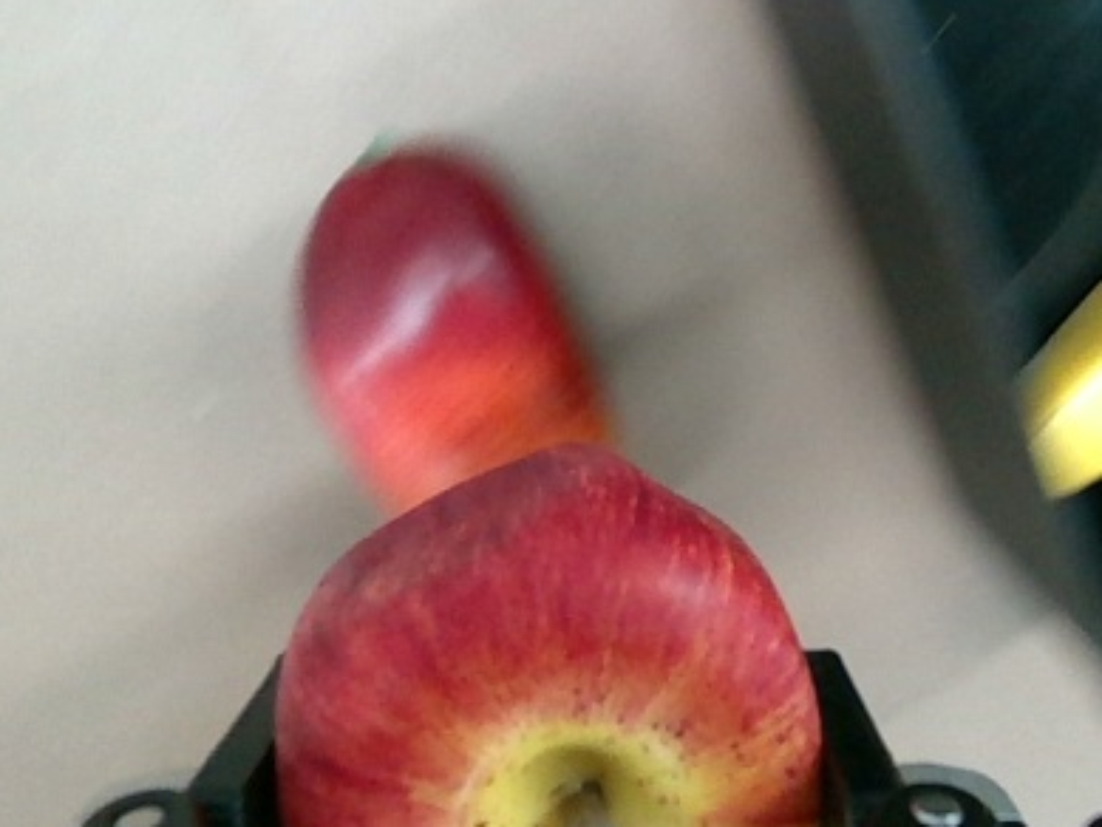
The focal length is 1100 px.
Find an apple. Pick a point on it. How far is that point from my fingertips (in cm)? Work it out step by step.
Where the fingertips would meet: at (566, 696), depth: about 16.4 cm
Apple: at (548, 723), depth: about 11.7 cm
Ahead = object depth - fingertip depth = 11.7 - 16.4 = -4.7 cm
Right of the fingertips: about 0.1 cm
Down from the fingertips: about -1.5 cm
Distance = sqrt(ahead^2 + right^2 + down^2) = sqrt((-4.7)^2 + 0.1^2 + (-1.5)^2) = 4.9 cm
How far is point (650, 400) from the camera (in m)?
0.312
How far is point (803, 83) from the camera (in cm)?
29.6
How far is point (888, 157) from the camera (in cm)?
25.1
